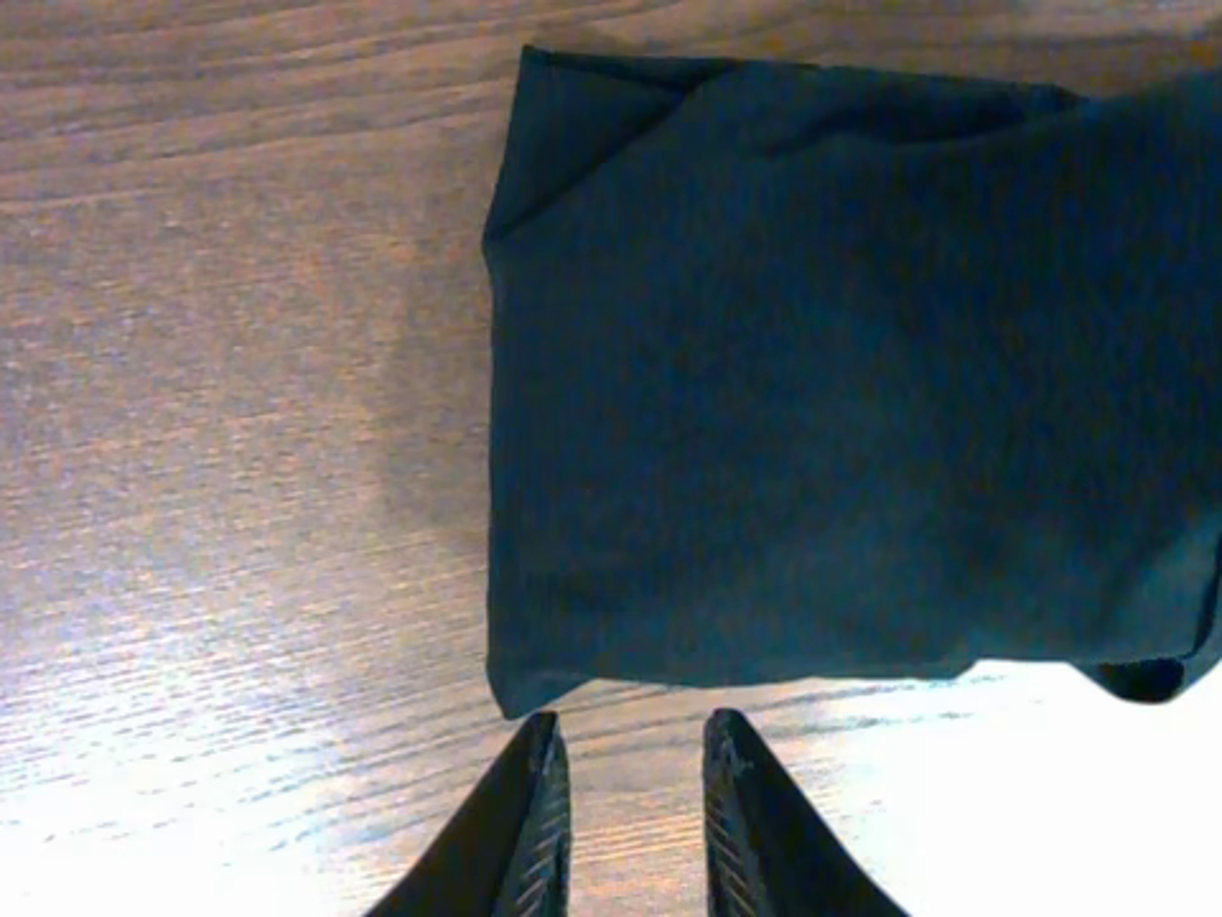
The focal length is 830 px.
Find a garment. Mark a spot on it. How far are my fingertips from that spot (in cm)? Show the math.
Where the fingertips would meet: at (635, 752), depth: about 9.5 cm
Garment: at (922, 317), depth: about 16.6 cm
Ahead = object depth - fingertip depth = 16.6 - 9.5 = 7.1 cm
Right of the fingertips: about 5.7 cm
Down from the fingertips: about -6.2 cm
Distance = sqrt(ahead^2 + right^2 + down^2) = sqrt(7.1^2 + 5.7^2 + (-6.2)^2) = 11.0 cm
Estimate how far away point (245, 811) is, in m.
0.215
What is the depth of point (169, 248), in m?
0.180
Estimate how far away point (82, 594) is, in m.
0.197
